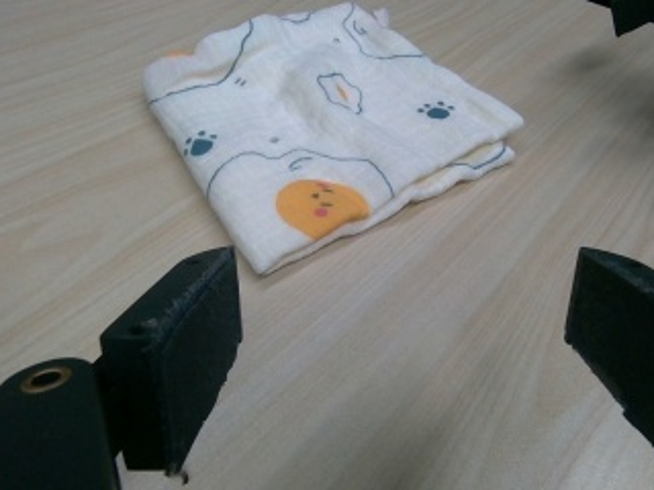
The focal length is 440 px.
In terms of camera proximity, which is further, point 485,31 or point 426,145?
point 485,31

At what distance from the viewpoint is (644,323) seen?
0.070 m

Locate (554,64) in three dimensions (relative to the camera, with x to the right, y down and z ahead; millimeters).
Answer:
(153, -122, 284)

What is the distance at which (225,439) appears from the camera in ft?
0.427

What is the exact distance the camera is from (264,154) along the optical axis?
19.5 centimetres

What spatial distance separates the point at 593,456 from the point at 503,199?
11.1cm

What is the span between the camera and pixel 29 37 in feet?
0.924

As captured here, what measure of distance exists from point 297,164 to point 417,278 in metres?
0.073

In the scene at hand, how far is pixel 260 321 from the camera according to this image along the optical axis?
0.511 feet

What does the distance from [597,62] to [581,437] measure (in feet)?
0.874

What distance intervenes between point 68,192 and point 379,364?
0.490ft

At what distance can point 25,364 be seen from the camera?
146mm

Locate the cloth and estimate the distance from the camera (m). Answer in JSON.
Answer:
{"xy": [330, 123], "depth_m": 0.207}

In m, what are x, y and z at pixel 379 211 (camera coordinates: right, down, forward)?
(0.022, -0.014, 0.183)

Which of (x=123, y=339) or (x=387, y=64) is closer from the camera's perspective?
(x=123, y=339)

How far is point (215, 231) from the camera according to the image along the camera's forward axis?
18.2 cm

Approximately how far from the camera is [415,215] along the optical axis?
0.624 feet

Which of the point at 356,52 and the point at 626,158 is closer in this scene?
the point at 626,158
